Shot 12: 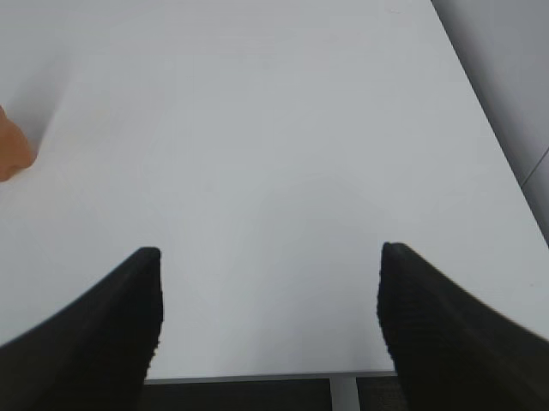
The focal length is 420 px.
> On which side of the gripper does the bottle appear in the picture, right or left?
left
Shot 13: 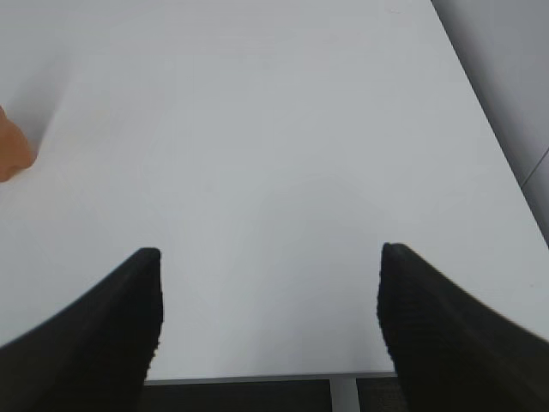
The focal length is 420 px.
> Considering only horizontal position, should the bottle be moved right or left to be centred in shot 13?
right
